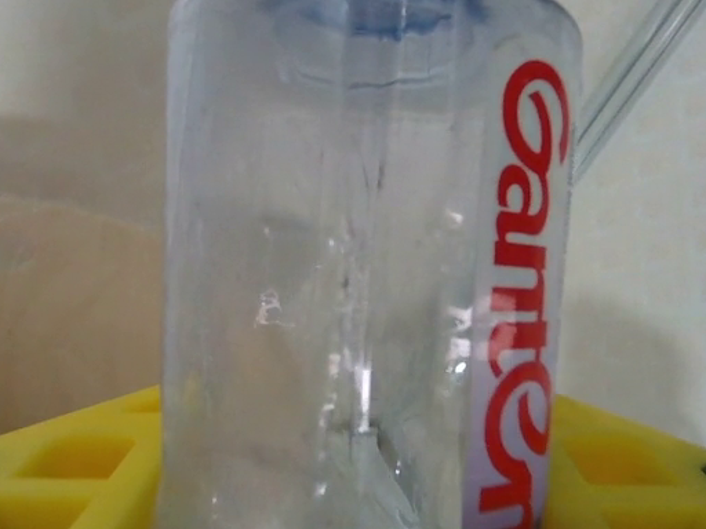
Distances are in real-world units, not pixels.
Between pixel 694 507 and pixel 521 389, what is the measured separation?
0.022 m

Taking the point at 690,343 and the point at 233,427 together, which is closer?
the point at 233,427

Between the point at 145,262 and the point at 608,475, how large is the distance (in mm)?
369

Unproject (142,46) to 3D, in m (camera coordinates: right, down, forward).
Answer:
(-0.141, -0.146, 0.348)

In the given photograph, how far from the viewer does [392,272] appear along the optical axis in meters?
0.061

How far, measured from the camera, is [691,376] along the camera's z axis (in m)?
0.560

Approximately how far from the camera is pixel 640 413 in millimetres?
591

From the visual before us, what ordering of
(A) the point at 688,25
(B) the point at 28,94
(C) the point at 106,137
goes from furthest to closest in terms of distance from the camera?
1. (A) the point at 688,25
2. (C) the point at 106,137
3. (B) the point at 28,94

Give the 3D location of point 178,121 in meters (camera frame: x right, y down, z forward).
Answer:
(-0.022, -0.018, 0.067)

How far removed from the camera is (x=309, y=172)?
0.202ft

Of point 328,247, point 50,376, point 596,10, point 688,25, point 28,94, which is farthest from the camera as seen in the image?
point 688,25

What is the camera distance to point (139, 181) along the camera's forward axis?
410 mm

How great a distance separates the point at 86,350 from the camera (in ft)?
1.358

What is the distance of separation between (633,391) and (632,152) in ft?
0.886

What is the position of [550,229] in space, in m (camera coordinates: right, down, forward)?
(0.023, -0.004, 0.063)

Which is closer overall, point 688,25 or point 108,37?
point 108,37

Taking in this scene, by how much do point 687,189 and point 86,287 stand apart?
0.593m

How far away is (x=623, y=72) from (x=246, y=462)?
0.689 m

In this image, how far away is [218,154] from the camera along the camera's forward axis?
0.212 feet

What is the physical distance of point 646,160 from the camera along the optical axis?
615 mm

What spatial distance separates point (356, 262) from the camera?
0.061m

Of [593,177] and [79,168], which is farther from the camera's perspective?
[593,177]

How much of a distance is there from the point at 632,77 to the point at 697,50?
0.216 ft
